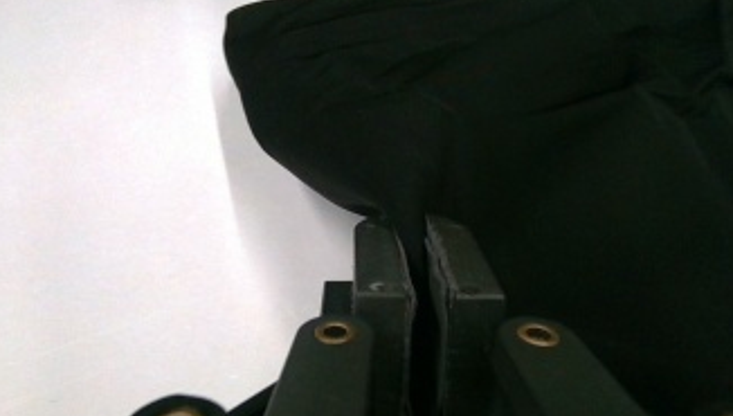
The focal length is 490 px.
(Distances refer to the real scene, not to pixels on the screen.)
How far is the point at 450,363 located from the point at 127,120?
0.483 ft

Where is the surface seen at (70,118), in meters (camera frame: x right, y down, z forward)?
(-0.105, -0.032, 0.172)

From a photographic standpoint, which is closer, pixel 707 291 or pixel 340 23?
pixel 707 291

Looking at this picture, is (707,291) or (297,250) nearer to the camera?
(707,291)

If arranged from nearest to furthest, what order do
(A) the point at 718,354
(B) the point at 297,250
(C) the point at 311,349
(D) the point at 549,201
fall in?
1. (C) the point at 311,349
2. (A) the point at 718,354
3. (D) the point at 549,201
4. (B) the point at 297,250

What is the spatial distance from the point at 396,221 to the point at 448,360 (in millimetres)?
30

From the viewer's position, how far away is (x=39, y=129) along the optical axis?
0.169 metres

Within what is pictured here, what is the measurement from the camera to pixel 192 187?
157mm

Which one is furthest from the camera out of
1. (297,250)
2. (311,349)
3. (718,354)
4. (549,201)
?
(297,250)

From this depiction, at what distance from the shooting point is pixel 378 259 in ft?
0.278

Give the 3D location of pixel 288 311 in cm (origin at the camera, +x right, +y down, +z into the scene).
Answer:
(-2.2, 2.9, 13.7)

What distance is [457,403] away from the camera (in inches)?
2.97

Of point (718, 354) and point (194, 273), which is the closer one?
point (718, 354)

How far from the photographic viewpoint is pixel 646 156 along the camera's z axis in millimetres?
132

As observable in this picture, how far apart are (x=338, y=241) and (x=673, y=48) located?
0.416 ft

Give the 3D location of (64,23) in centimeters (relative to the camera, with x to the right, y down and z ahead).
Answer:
(-12.2, -7.5, 19.6)

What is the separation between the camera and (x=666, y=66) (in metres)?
0.158

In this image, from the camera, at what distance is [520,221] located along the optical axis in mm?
118

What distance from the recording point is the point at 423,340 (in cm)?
8.6

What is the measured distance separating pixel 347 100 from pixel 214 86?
0.071m

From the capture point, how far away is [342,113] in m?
0.127
